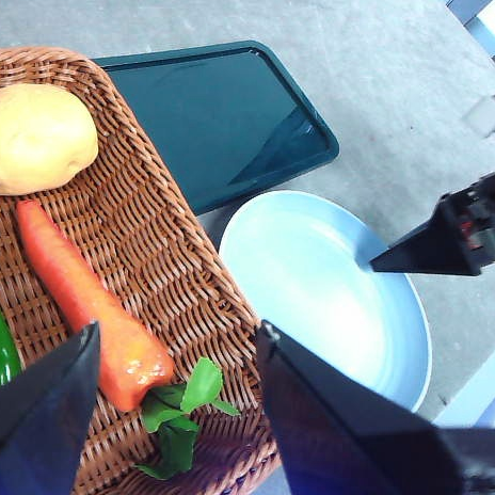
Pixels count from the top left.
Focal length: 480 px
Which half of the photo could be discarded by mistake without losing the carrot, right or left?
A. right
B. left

A

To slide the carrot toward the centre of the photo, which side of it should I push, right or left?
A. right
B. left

B

